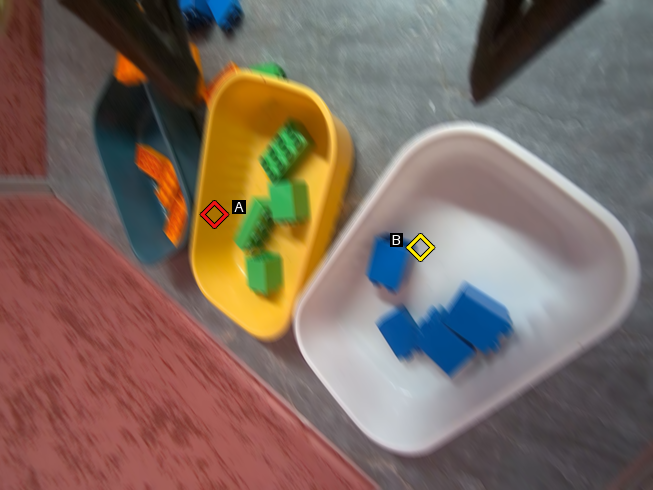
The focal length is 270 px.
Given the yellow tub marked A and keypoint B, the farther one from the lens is the yellow tub marked A.
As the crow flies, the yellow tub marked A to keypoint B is 25.1 cm.
